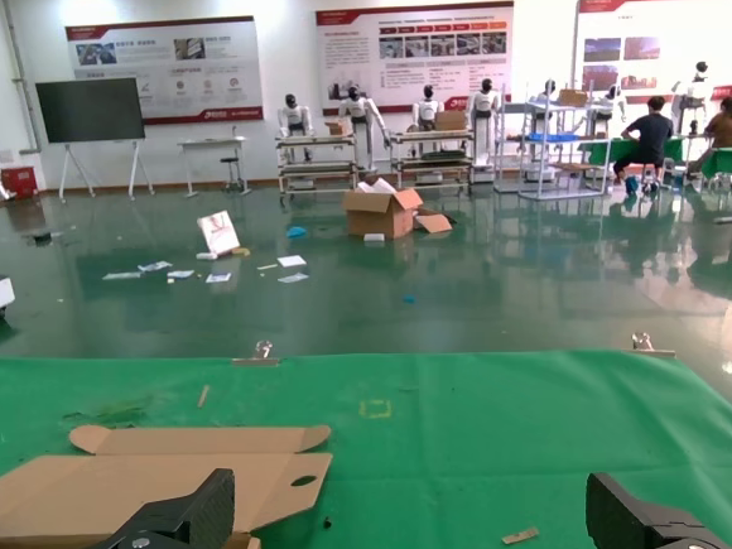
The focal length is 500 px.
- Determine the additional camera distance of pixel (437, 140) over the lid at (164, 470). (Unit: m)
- 6.10 meters
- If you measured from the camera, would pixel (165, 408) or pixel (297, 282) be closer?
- pixel (165, 408)
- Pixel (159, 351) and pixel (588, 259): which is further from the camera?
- pixel (588, 259)
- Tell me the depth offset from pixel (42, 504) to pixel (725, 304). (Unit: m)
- 2.63 meters
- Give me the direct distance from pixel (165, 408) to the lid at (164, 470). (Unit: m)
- 0.15 meters
